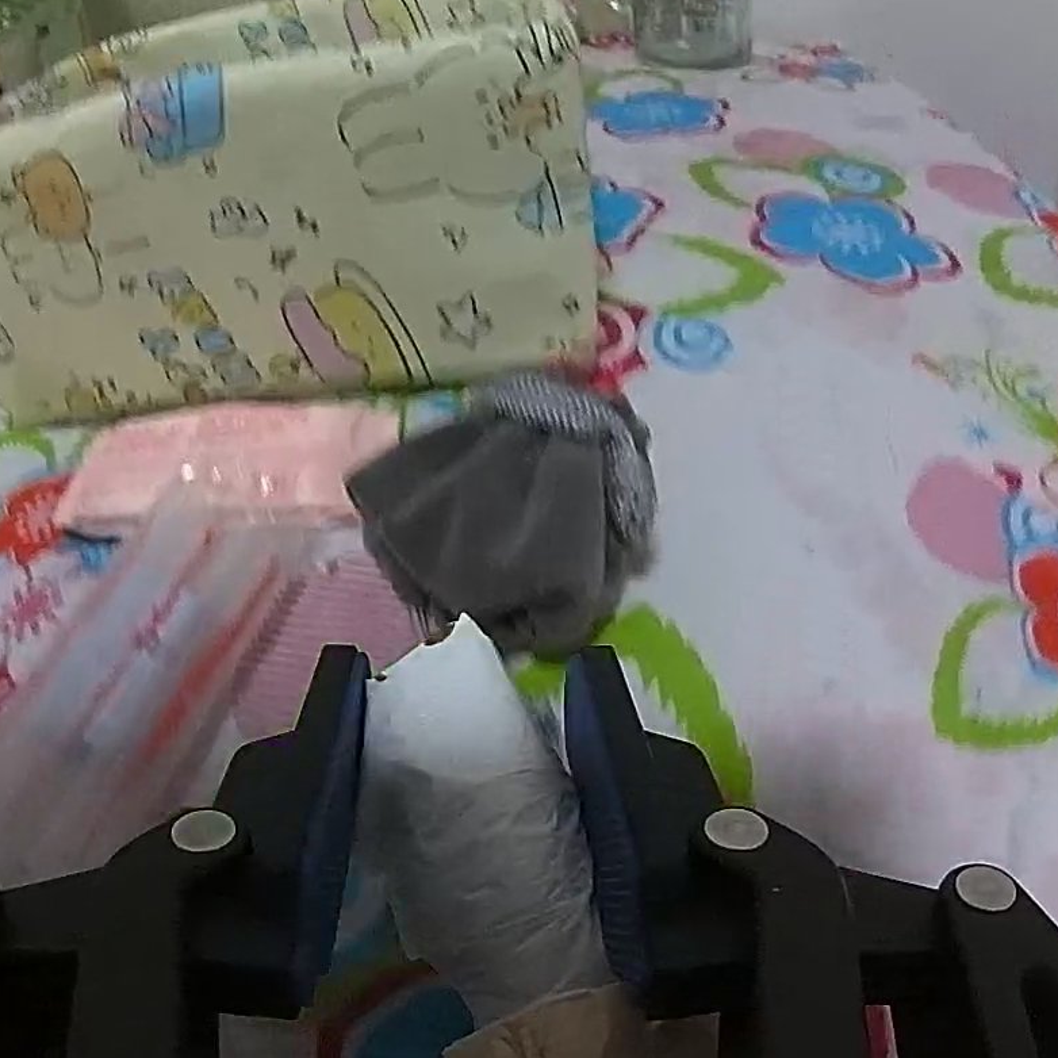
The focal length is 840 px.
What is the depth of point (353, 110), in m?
0.179
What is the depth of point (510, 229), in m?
0.199
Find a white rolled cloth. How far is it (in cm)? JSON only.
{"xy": [487, 834], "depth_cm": 9.7}
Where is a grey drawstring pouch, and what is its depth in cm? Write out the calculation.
Pixel: (506, 516)
Opposite edges: (456, 413), (599, 630)
Apparent size = √((599 − 456)² + (630 − 413)²) = 260 px
Actual size ≈ 5.1 cm
Depth = focal length × actual size / apparent size = 840 × 5.1 / 260 = 16.5 cm
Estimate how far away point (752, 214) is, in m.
0.303
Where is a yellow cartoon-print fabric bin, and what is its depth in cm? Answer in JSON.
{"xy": [259, 223], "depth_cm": 19.9}
